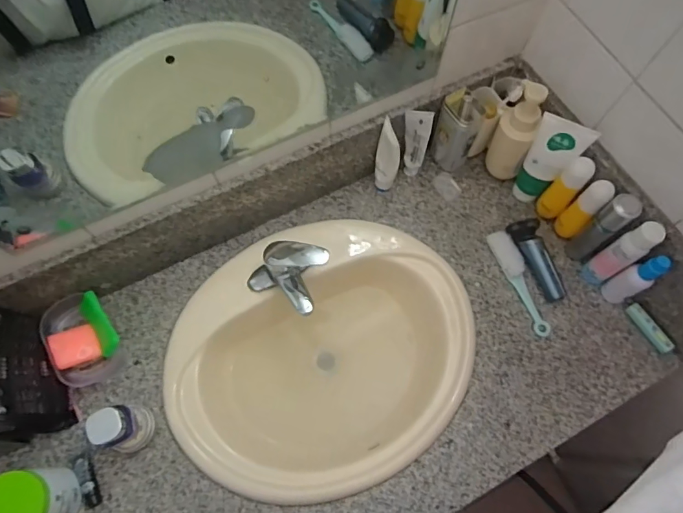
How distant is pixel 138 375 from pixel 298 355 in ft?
0.94

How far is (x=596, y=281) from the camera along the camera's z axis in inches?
30.95

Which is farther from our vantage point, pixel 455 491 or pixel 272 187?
pixel 272 187

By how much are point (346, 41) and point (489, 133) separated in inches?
16.20

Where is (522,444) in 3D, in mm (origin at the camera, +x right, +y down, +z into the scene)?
(289, 301, 675)

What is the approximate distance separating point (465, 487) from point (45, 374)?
685 millimetres

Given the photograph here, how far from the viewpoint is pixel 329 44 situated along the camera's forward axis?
1005mm

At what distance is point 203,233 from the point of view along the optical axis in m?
0.77

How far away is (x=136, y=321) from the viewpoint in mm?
759

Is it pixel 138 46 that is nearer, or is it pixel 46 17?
pixel 46 17

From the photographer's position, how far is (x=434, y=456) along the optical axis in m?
0.67

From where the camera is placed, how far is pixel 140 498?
25.72 inches

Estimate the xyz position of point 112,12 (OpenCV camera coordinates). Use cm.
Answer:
(-47.5, -50.4, 94.8)

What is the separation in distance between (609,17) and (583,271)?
0.40 m

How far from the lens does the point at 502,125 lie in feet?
2.58

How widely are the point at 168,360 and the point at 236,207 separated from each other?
0.28 m

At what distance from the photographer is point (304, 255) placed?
76.4 cm

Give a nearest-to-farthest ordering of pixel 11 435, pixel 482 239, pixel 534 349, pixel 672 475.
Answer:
pixel 672 475, pixel 11 435, pixel 534 349, pixel 482 239

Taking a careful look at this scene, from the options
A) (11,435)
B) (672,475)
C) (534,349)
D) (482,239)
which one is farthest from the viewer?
(482,239)

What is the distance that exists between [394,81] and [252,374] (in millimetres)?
673

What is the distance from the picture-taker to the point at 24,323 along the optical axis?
72.7 cm

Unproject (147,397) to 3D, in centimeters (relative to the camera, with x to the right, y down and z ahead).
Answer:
(-32.4, 23.7, 71.8)

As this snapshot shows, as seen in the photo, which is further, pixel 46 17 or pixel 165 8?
pixel 165 8
